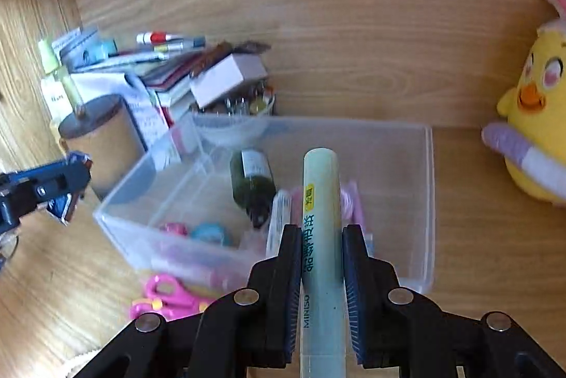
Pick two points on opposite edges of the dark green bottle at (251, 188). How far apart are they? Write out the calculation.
Real size ≈ 4.0 cm
Endpoints: (232, 194), (274, 182)
Size in pixels = sqrt((274 - 232)^2 + (194 - 182)^2) = 44 px
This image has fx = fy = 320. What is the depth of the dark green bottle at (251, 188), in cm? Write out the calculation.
Depth = focal length * real size / size in pixels = 320 * 4.0 / 44 = 29.1 cm
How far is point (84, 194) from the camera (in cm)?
36.0
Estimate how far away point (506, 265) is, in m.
0.225
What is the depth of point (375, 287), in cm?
7.9
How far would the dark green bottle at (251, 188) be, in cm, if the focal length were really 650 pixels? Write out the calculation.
Depth = focal length * real size / size in pixels = 650 * 4.0 / 44 = 59.1 cm
